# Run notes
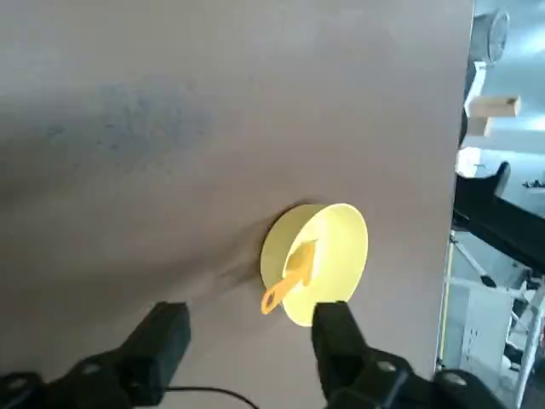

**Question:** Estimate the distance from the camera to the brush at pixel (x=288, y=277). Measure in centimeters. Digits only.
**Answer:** 27.2

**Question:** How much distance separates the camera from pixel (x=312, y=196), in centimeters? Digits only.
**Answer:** 33.4

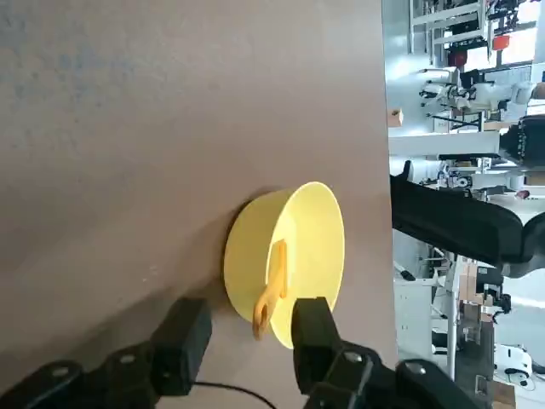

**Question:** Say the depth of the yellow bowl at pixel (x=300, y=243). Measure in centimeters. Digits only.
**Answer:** 29.1

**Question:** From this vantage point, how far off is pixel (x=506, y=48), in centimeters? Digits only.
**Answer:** 456.8

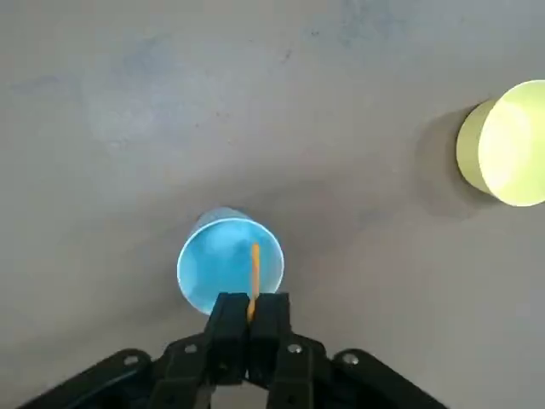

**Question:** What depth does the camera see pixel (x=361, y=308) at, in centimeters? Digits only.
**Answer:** 35.6

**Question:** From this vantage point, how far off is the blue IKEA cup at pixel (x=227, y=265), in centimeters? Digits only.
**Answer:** 30.3

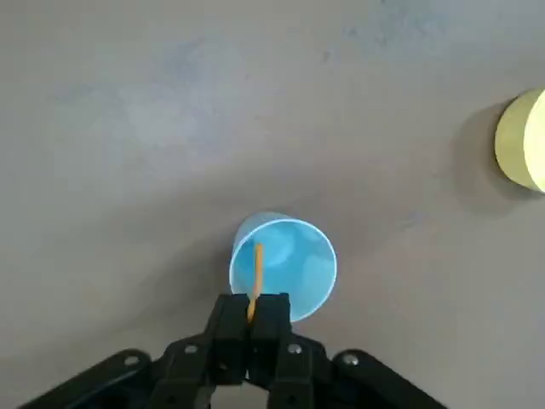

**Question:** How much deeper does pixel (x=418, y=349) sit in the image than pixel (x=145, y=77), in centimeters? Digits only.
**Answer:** 9.6

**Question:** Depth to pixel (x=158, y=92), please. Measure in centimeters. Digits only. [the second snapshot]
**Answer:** 17.4

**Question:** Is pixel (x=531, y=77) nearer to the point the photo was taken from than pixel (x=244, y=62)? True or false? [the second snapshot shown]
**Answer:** false

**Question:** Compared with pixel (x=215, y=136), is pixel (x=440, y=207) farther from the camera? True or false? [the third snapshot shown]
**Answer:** true

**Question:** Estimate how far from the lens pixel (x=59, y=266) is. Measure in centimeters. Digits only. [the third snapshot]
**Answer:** 28.8

